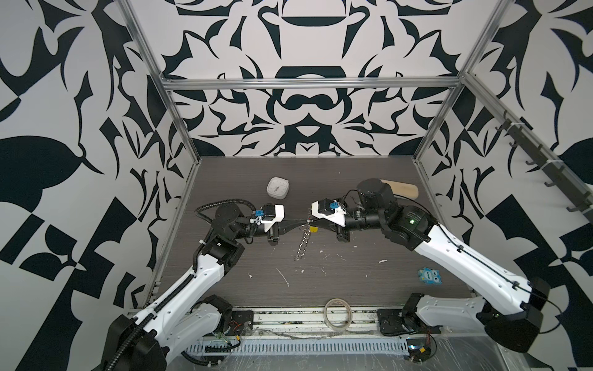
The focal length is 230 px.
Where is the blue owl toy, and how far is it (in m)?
(433, 277), 0.833 m
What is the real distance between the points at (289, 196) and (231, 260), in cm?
55.0
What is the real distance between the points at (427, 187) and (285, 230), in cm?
87.3
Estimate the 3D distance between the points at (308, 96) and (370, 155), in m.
0.484
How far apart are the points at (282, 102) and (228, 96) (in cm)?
23.3
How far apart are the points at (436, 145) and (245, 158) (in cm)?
95.0
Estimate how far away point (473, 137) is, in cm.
89.7
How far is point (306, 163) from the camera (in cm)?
123.3
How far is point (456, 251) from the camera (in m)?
0.444
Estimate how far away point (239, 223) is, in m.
0.551
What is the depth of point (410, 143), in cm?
120.7
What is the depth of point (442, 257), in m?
0.452
